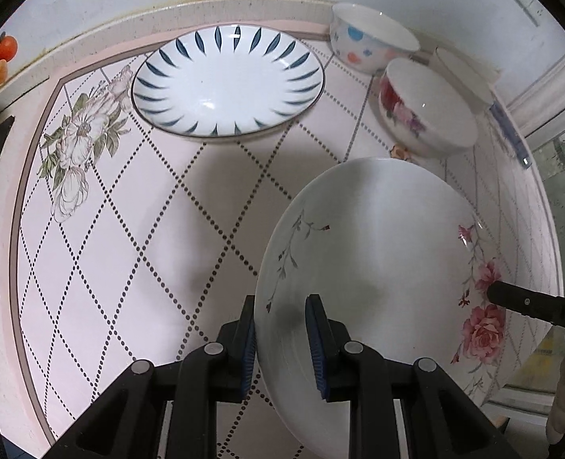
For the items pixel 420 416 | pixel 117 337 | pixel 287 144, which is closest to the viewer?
pixel 420 416

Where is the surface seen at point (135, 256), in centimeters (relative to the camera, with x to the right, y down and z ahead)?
(-10.6, 1.9, 15.2)

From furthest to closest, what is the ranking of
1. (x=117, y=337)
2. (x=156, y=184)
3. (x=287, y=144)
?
(x=287, y=144) → (x=156, y=184) → (x=117, y=337)

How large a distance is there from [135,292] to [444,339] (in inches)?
8.93

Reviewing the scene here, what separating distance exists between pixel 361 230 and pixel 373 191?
0.027 meters

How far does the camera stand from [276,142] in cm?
19.3

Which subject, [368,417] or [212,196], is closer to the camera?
[368,417]

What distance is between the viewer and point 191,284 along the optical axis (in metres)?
0.154

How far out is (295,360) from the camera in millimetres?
115

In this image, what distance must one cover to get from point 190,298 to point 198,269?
0.82 inches

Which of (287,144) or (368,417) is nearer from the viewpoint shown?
(368,417)

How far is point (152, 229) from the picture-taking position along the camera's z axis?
159 millimetres

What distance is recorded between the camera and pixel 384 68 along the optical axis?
222mm

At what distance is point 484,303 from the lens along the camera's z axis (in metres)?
0.138

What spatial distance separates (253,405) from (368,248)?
134 mm

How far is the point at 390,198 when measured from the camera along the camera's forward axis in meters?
0.157

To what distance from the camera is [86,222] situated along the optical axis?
0.152 metres

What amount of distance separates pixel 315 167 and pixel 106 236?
174 millimetres

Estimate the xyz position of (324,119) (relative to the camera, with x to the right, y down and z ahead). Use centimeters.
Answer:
(3.9, -10.2, 20.8)

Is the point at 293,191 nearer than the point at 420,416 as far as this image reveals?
No

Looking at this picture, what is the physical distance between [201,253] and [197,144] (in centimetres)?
9.0

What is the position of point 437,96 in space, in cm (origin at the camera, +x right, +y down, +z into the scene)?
(17.2, -15.0, 20.2)

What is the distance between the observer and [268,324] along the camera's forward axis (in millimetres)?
106
